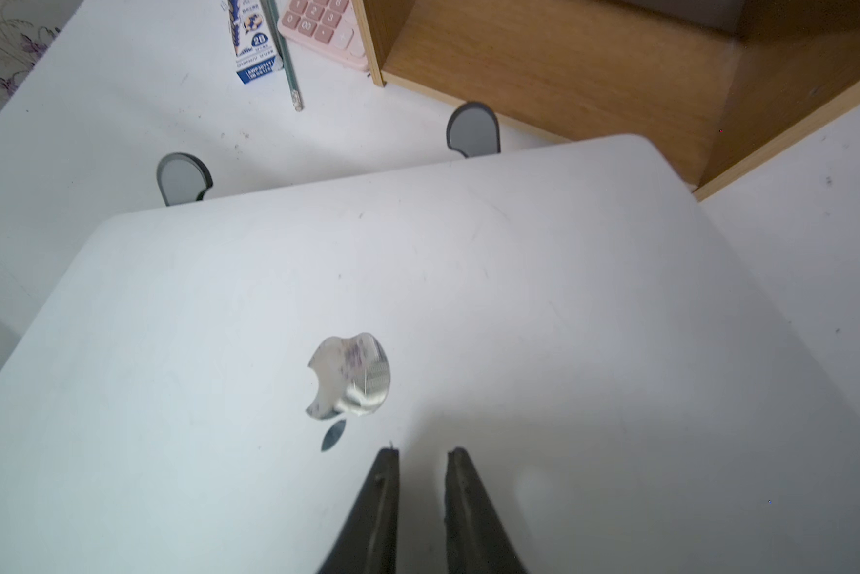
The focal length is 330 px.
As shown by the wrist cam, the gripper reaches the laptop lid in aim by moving up.
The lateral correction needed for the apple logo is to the left.
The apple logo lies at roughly 5 in from the camera.
